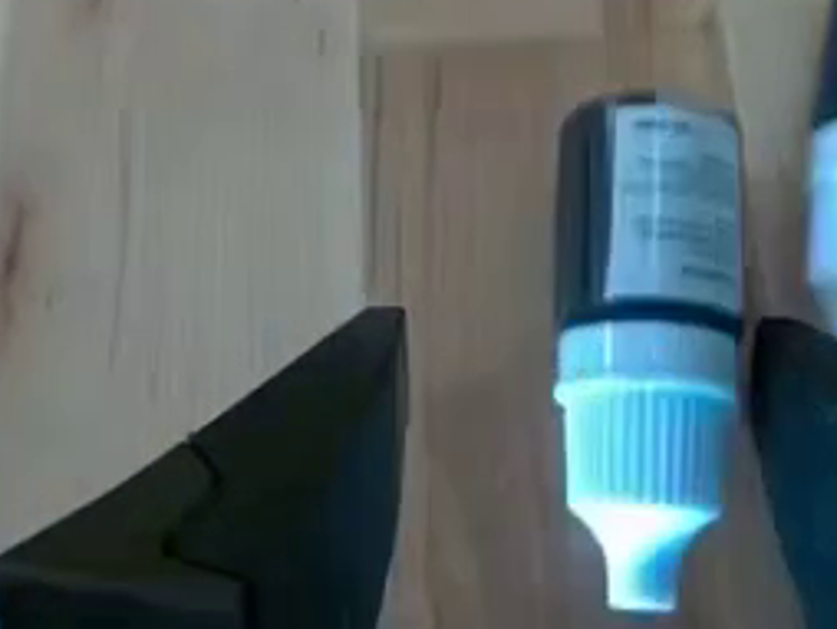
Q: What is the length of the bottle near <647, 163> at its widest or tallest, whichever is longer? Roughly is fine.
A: 5 cm
